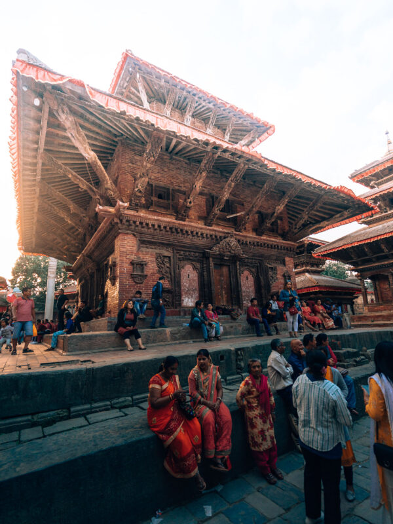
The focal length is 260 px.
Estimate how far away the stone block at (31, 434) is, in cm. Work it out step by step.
Edge pixels: (19, 437), (42, 431)
Real span ≈ 27.9 cm
Span in the image = √((42 − 19)² + (437 − 431)²) = 24 px
Distance = focal length × real span ÷ span in the image = 260 × 27.9 ÷ 24 = 302.2 cm
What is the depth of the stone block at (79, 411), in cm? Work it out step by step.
Edge pixels: (69, 412), (91, 408)
Real span ≈ 30.4 cm
Span in the image = √((91 − 69)² + (412 − 408)²) = 22 px
Distance = focal length × real span ÷ span in the image = 260 × 30.4 ÷ 22 = 359.3 cm
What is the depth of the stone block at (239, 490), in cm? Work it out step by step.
Edge pixels: (223, 499), (248, 482)
Real span ≈ 34.0 cm
Span in the image = √((248 − 223)² + (499 − 482)²) = 30 px
Distance = focal length × real span ÷ span in the image = 260 × 34.0 ÷ 30 = 294.7 cm
